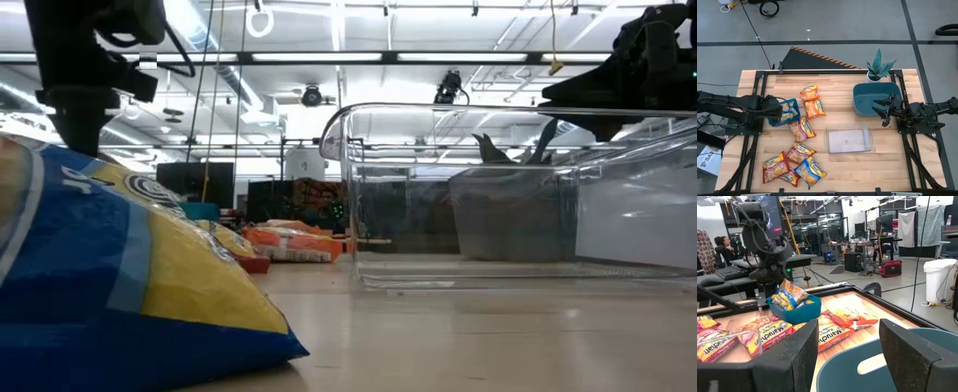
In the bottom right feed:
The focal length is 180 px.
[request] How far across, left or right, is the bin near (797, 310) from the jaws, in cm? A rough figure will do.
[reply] 12 cm left
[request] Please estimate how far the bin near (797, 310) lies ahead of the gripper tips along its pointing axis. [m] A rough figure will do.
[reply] 0.37 m
